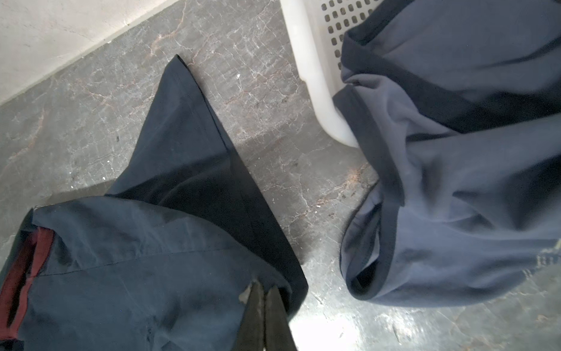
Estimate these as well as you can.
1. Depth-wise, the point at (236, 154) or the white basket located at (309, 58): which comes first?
The white basket located at (309, 58).
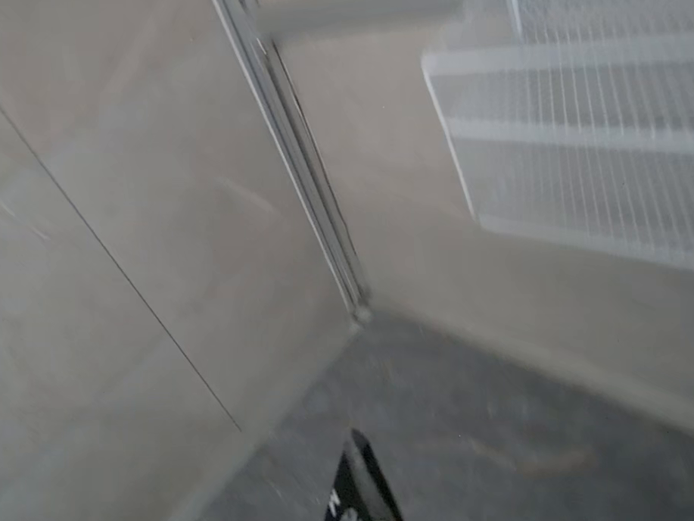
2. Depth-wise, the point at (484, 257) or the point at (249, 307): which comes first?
The point at (484, 257).
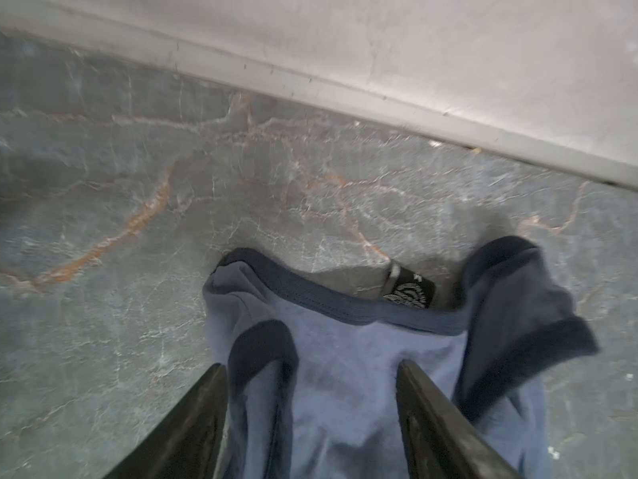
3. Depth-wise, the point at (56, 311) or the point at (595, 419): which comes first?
The point at (56, 311).
